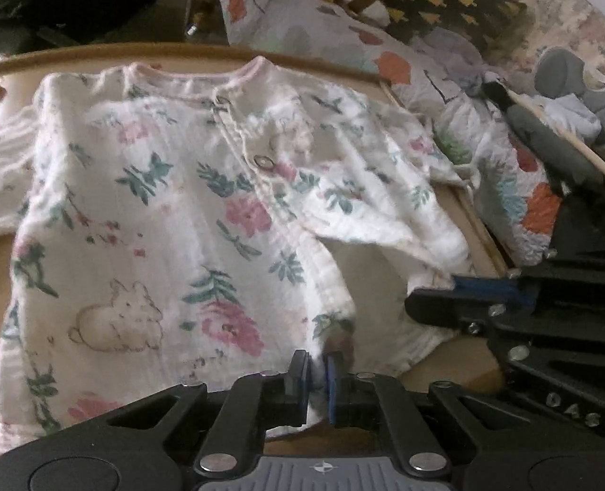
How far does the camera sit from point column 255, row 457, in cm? About 6.1cm from the camera.
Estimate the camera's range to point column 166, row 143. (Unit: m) 0.215m.
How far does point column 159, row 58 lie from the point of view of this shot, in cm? Depth: 30.8cm.
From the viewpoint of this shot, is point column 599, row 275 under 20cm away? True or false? True.
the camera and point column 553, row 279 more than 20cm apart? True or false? False.
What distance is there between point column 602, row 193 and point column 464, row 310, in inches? Approximately 29.3in.
